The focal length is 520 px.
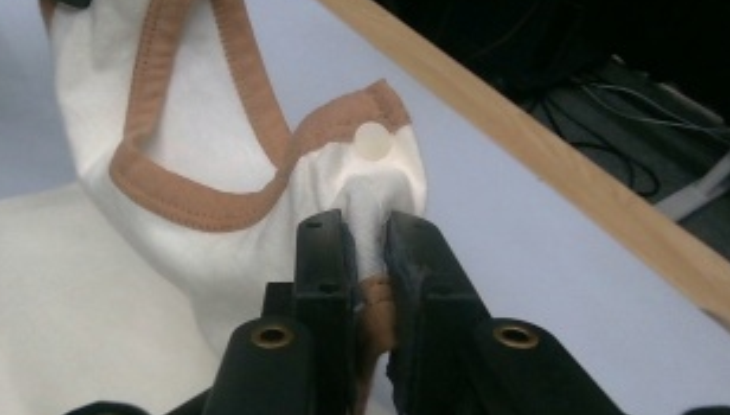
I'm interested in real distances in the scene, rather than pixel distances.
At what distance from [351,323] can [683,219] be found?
1677 mm

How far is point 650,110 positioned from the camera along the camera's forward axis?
190.0 cm

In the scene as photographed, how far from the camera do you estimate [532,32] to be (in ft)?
5.024

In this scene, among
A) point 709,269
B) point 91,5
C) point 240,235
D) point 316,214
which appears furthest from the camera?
point 709,269

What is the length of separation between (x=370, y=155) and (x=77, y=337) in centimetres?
19.6

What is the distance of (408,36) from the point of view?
22.57 inches

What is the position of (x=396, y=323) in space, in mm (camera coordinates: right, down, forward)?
(5, 20, 87)

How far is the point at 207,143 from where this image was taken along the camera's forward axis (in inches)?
6.45

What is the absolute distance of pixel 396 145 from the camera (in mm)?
117

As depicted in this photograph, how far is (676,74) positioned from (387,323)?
2.204 m

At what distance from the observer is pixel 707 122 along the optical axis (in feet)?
6.218

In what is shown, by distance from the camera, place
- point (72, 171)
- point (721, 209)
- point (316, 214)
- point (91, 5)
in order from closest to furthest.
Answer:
point (316, 214) → point (91, 5) → point (72, 171) → point (721, 209)

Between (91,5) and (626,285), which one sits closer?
(91,5)

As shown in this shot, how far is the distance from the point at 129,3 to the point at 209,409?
0.478 feet

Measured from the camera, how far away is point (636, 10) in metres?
1.897

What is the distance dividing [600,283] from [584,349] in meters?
0.059

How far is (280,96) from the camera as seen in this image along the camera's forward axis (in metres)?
0.410

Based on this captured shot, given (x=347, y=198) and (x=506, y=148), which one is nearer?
(x=347, y=198)

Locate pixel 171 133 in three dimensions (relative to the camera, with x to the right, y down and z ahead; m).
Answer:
(-0.063, -0.024, 0.162)

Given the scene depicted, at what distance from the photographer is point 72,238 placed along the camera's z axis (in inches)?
10.64

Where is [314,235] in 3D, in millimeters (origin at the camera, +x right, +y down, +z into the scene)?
(-10, 5, 95)

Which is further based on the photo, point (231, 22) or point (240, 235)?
point (231, 22)

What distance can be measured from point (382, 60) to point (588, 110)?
1.517m
